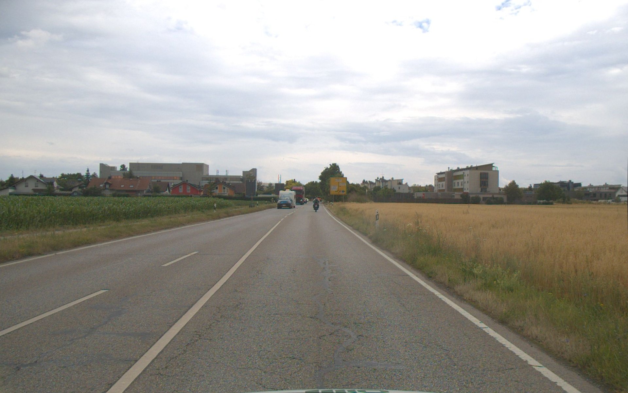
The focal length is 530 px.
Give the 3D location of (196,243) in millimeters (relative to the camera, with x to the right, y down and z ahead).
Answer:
(-4081, 1584, 17626)

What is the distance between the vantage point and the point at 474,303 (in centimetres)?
803

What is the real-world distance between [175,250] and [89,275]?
4795mm

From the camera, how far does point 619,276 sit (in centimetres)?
709

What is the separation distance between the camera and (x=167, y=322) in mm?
6435

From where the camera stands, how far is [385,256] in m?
14.3

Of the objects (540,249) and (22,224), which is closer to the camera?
(540,249)

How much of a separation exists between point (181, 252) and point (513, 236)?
8.64 metres

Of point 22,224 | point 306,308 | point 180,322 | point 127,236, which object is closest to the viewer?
point 180,322

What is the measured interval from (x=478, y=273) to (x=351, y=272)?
2711 mm

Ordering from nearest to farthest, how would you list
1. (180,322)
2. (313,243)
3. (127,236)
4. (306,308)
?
(180,322) < (306,308) < (313,243) < (127,236)

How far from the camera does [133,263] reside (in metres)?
12.2

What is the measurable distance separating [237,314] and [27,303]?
3.35m

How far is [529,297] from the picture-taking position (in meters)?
7.66

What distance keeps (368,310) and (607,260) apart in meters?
3.57

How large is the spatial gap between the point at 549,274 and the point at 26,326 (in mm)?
7373

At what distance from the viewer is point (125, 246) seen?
16762 millimetres

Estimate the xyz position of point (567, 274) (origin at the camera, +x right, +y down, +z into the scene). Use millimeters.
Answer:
(3818, 1191, 8112)

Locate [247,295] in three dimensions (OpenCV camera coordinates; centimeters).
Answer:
(-113, 154, 840)

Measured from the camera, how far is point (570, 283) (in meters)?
7.90

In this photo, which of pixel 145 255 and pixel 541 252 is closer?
pixel 541 252

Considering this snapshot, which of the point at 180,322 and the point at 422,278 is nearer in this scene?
the point at 180,322

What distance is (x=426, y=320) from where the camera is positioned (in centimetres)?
678
